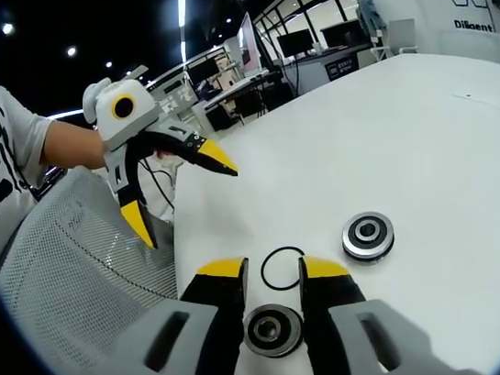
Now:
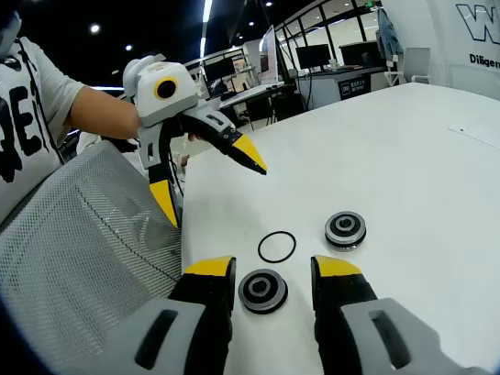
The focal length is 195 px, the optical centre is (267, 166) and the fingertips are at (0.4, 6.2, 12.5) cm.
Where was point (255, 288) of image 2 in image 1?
[262, 331]
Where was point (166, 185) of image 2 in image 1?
[136, 207]
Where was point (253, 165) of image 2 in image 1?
[223, 168]
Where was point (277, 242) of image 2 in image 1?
[283, 262]
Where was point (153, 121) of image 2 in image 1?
[117, 143]
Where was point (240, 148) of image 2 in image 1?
[207, 154]
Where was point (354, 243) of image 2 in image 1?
[381, 255]
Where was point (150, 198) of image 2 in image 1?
[125, 222]
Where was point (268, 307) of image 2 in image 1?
[281, 353]
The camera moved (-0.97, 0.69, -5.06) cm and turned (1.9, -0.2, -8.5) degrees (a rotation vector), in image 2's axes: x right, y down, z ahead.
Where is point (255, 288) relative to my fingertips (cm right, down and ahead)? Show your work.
In image 1: (262, 331)
Lens distortion: too large to triangulate
Depth ≈ 14.2 cm
Right of the camera ≈ -1.0 cm
Down from the camera ≈ 10.4 cm
Offset = (right, down, depth) − fingertips = (-1.0, 10.4, 14.2) − (0.4, 6.2, 12.5) = (-1.4, 4.2, 1.7) cm
If I closed now, would that point be between the fingertips? no
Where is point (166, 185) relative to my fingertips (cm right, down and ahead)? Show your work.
In image 1: (136, 207)
Lens distortion: too large to triangulate
Depth ≈ 16.9 cm
Right of the camera ≈ -9.7 cm
Down from the camera ≈ 1.8 cm
Offset = (right, down, depth) − fingertips = (-9.7, 1.8, 16.9) − (0.4, 6.2, 12.5) = (-10.1, -4.4, 4.4) cm
If I closed now, would that point be between the fingertips? no
